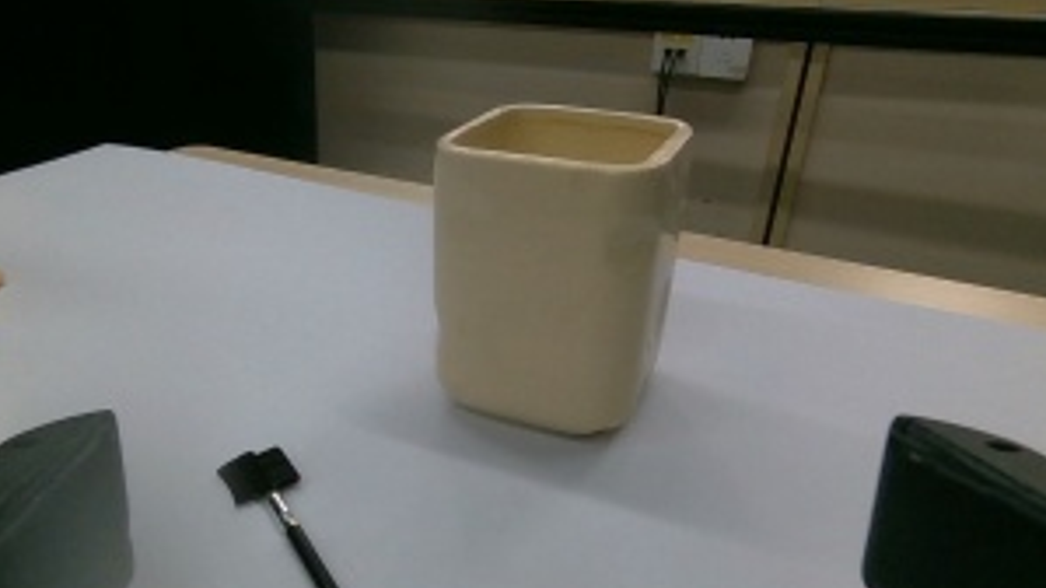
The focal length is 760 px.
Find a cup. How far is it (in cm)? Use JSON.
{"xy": [564, 180], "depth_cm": 24.6}
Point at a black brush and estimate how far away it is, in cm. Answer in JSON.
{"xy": [260, 474], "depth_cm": 28.0}
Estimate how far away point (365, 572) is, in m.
0.243
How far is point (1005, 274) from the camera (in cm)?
129.2
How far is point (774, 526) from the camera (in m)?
0.257
